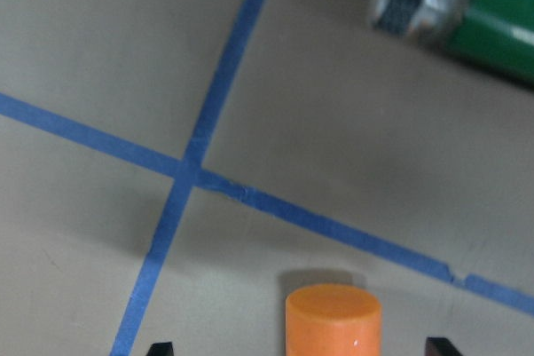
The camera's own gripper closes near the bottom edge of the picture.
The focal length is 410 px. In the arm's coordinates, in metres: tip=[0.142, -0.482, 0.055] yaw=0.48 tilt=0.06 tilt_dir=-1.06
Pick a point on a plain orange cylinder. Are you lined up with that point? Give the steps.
Plain orange cylinder: pixel (333, 344)
Spot straight below the gripper: (288, 303)
Gap right in the image: about 0.020 m
Gap up in the image: about -0.016 m
Image right, in the arm's axes = (cos(yaw), sin(yaw)) = (cos(0.48), sin(0.48)) = (0.887, 0.462)
Image up, in the arm's axes = (-sin(yaw), cos(yaw)) = (-0.462, 0.887)
Move = gap right * image right + gap up * image up = 0.020 * (0.887, 0.462) + (-0.016) * (-0.462, 0.887) = (0.025, -0.005) m
Target = tip + move = (0.142, -0.482) + (0.025, -0.005) = (0.167, -0.487) m
Distance to move = sqrt(0.025^2 + (-0.005)^2) = 0.025 m
Lined up (within 0.02 m)? 0.025 >= 0.02, so no
